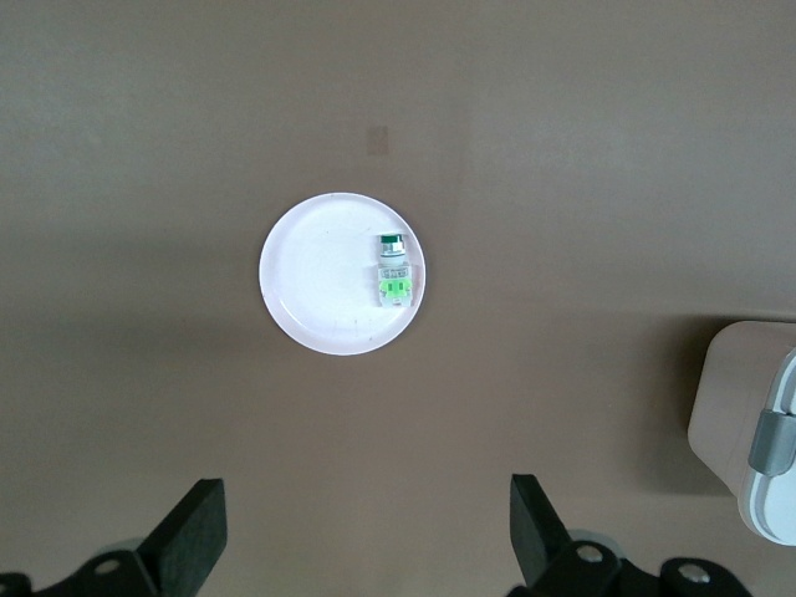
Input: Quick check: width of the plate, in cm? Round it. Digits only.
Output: 19
